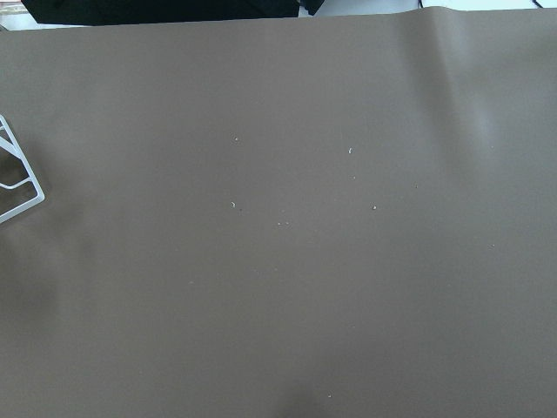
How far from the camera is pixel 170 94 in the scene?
523 millimetres

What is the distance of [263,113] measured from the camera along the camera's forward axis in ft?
1.720

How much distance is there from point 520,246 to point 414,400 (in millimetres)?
229

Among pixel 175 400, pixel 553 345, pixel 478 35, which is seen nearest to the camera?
pixel 175 400

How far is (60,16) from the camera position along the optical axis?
23.25 inches

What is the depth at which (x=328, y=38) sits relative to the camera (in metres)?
0.558

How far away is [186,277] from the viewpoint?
0.468m

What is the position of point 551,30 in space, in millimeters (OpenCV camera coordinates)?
(397, -263, 585)

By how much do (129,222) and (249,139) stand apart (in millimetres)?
178

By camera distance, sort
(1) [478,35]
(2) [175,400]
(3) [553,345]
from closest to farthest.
(2) [175,400], (3) [553,345], (1) [478,35]

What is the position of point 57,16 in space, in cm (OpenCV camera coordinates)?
(-32.4, -28.5, 59.1)

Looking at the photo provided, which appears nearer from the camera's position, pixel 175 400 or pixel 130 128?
pixel 175 400

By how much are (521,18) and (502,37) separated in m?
0.049

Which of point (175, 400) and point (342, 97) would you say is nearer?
point (175, 400)

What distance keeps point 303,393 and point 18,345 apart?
316 millimetres

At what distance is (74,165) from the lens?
0.492 metres

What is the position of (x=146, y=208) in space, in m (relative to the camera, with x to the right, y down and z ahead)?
(-0.158, -0.003, 0.484)

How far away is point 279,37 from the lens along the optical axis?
55.4cm

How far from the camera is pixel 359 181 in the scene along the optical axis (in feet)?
1.674

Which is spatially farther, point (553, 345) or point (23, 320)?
point (553, 345)

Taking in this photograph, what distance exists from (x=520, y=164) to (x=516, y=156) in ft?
0.037

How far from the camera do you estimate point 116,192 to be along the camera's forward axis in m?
0.487

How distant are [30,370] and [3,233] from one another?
6.21 inches
